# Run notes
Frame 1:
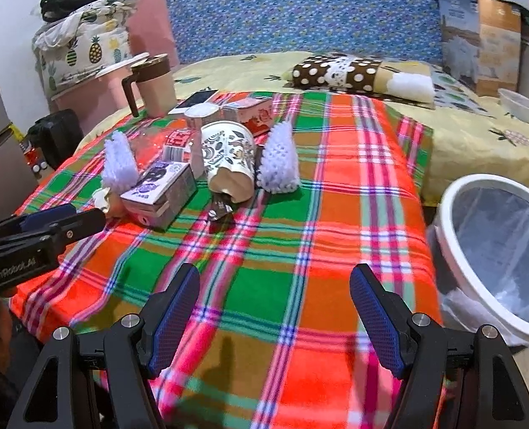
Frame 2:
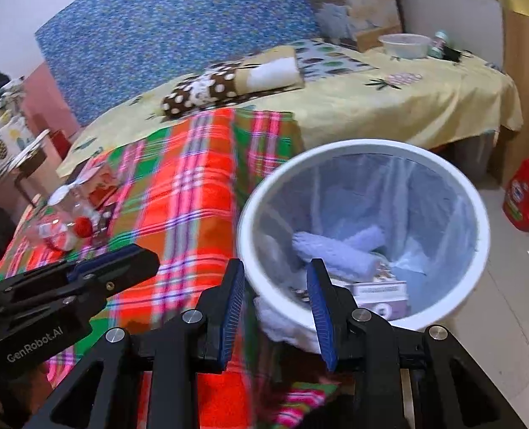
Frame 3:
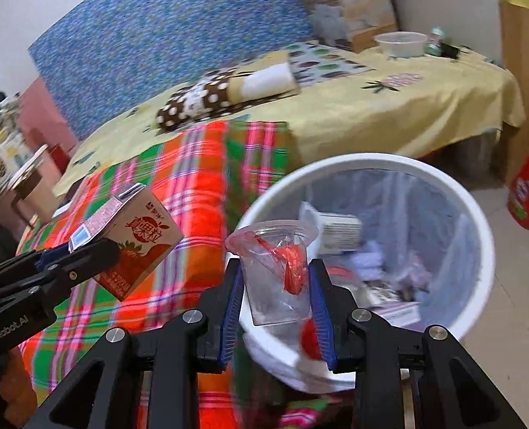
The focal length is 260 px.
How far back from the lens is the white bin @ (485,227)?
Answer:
16.2 centimetres, roughly.
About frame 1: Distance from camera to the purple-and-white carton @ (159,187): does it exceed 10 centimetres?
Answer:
yes
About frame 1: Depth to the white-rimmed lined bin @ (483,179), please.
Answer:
25.1 centimetres.
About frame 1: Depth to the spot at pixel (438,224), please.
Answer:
Somewhere near 22.1 centimetres.
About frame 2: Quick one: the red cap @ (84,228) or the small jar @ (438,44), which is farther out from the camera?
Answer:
The small jar.
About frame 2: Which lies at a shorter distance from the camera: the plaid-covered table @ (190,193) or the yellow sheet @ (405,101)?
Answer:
It looks like the plaid-covered table is nearer.
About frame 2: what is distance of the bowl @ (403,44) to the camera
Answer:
Close to 73.3 centimetres.
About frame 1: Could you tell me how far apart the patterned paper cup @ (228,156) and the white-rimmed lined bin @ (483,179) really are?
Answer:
Roughly 32.5 centimetres in a straight line.
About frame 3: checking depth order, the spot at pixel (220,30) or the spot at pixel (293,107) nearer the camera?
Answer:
The spot at pixel (293,107) is the nearer one.
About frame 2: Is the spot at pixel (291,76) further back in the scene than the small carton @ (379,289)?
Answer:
yes
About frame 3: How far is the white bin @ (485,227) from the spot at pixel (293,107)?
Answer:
I'd say 56.4 centimetres.
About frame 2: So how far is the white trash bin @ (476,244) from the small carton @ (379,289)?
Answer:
My estimate is 9.5 centimetres.
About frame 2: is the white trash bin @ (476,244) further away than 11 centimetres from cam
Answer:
yes
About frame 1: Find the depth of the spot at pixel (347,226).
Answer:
That's 22.7 centimetres.
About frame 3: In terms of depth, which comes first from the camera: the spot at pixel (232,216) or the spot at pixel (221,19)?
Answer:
The spot at pixel (232,216) is the nearer one.
